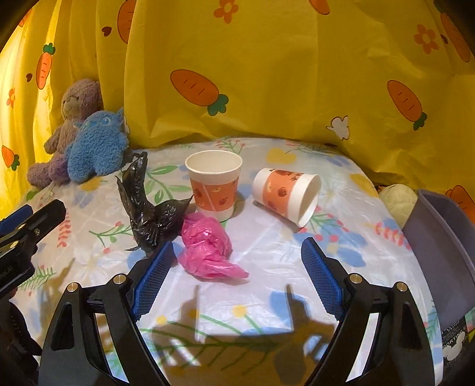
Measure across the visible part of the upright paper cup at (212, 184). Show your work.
Real size ≈ 5.7 cm
Edge pixels: (190, 181), (236, 189)
Apparent size = √((236 − 190)² + (189 − 181)²) = 47 px
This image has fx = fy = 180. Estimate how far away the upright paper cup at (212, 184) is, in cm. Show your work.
Depth = focal length × real size / apparent size = 180 × 5.7 / 47 = 21.8 cm
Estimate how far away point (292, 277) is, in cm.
17.7
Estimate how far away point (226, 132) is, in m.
0.450
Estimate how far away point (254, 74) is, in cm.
32.0
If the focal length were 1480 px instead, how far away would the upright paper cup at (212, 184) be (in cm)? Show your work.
Depth = focal length × real size / apparent size = 1480 × 5.7 / 47 = 179.5 cm
